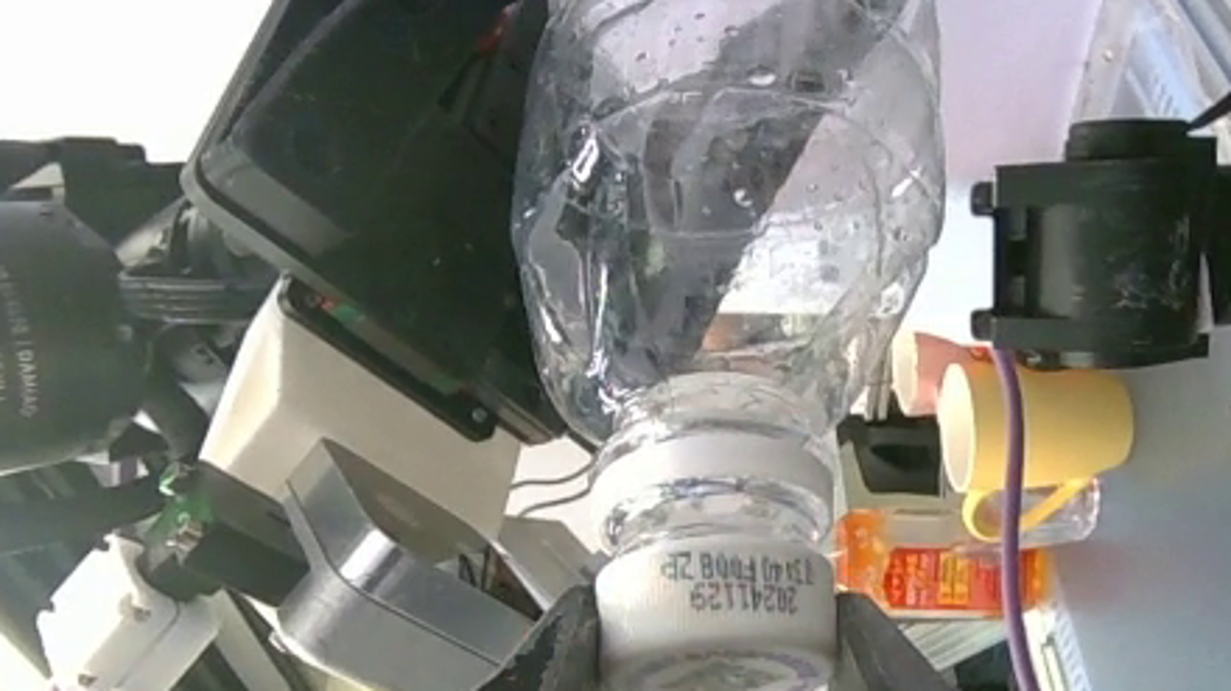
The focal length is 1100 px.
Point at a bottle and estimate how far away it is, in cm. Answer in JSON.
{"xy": [728, 197], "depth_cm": 14.7}
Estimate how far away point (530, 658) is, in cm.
11.2
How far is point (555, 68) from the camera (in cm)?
16.0
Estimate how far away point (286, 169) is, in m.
0.163
